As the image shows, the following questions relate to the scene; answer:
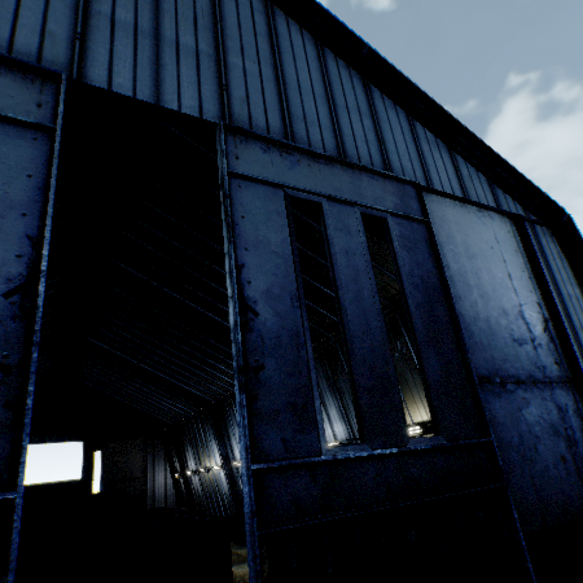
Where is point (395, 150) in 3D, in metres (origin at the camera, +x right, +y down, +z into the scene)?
(2.42, -3.24, 9.78)

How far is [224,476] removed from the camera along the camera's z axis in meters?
35.2

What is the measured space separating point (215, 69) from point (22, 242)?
5.04m

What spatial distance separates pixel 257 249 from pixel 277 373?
1.94 metres

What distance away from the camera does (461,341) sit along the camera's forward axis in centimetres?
786

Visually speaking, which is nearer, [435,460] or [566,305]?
[435,460]

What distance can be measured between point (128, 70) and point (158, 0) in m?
2.11

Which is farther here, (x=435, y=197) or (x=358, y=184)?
(x=435, y=197)

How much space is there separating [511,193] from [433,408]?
25.0 ft

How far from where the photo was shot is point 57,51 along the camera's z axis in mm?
6259

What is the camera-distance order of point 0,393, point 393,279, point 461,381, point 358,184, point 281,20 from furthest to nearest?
point 393,279 → point 281,20 → point 358,184 → point 461,381 → point 0,393

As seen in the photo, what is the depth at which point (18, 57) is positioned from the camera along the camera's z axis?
5888mm

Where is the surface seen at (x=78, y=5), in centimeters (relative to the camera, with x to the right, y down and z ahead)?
(-346, -464, 683)

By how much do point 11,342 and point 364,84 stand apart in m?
9.47

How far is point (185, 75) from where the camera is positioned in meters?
7.39

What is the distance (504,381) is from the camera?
827cm

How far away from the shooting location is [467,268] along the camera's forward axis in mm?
9237

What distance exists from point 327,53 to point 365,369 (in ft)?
25.3

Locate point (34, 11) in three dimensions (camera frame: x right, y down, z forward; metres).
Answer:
(-3.90, -4.25, 6.35)

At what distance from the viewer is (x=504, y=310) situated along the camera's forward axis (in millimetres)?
9296

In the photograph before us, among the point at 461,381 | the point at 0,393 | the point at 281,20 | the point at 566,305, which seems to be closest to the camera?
the point at 0,393

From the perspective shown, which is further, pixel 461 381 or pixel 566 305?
pixel 566 305

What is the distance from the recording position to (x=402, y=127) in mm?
10366
